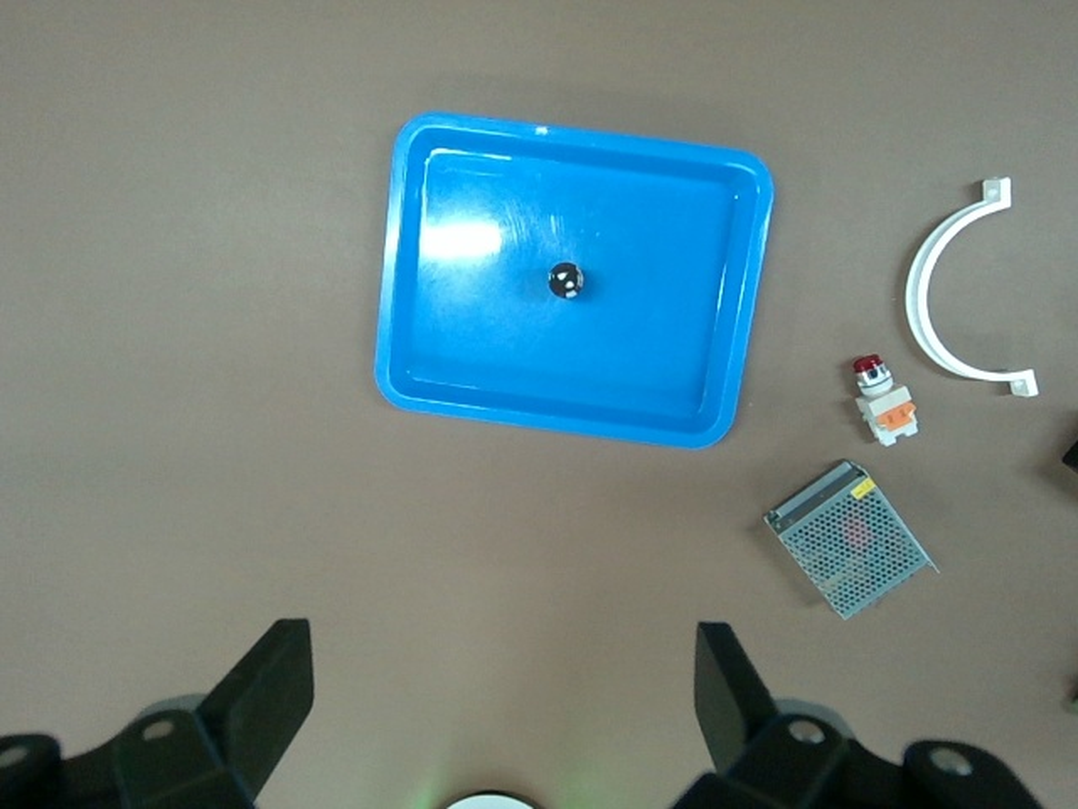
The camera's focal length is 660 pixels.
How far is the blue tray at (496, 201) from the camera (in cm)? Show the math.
Actual span ≈ 33.0 cm
Edge pixels: (385, 256), (752, 304)
Span in pixels = √((752 − 385)² + (304 − 256)²) = 370 px
Depth = focal length × actual span / span in pixels = 660 × 33.0 / 370 = 58.9 cm
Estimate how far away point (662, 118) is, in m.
0.581
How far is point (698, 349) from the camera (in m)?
0.615
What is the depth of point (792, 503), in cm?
62.2
